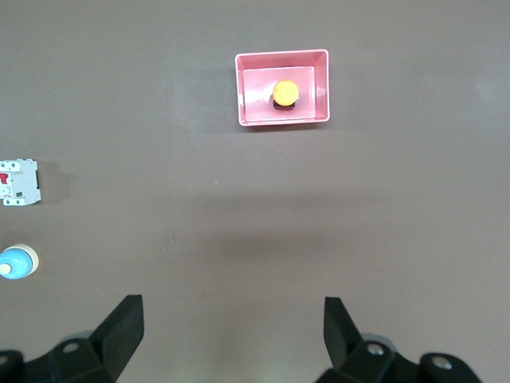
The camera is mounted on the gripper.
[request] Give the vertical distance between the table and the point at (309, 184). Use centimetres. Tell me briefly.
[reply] Its height is 0.0 centimeters.
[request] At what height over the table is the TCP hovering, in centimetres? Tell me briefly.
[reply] I'd estimate 41.7 centimeters.
